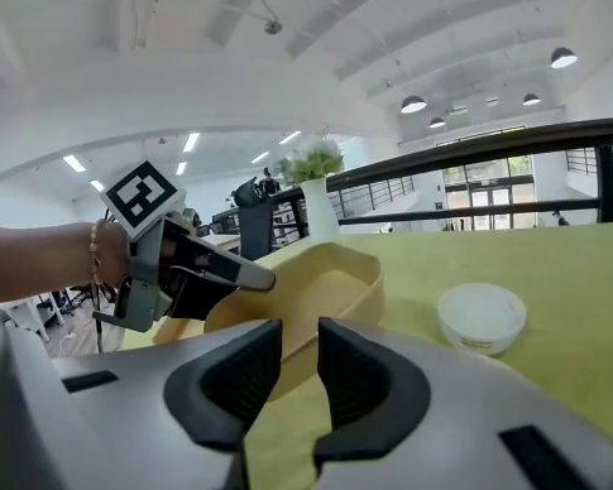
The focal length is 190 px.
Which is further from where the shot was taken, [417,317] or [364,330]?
[417,317]

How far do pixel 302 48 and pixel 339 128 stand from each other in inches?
73.70

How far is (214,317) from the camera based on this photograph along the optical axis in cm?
18.0

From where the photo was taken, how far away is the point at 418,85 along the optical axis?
3325mm

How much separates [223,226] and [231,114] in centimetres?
164.2

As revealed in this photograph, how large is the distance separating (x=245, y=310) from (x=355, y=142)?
5.784 metres

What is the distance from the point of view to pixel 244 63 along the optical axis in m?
2.208

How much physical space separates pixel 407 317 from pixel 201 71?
338.5 cm

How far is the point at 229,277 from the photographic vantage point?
0.172 m

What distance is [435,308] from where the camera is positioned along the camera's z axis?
25.9 cm

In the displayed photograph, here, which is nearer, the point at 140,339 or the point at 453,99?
the point at 140,339

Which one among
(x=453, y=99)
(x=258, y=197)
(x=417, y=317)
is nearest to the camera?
(x=417, y=317)

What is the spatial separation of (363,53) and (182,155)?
492.2cm

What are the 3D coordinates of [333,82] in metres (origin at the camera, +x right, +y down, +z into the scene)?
(0.671, -3.792, 3.538)

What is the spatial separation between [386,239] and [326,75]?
4756 millimetres

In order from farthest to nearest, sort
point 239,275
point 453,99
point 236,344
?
point 453,99
point 239,275
point 236,344

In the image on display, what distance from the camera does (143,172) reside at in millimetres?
133

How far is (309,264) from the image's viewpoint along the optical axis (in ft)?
0.730

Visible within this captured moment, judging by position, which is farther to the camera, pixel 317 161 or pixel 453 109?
pixel 453 109

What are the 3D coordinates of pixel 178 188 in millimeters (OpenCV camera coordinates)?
(-114, -48, 145)

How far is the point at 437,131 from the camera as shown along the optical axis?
4531 millimetres

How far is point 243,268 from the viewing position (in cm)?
17.9

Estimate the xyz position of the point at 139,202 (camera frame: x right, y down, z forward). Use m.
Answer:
(-0.142, -0.033, 0.127)
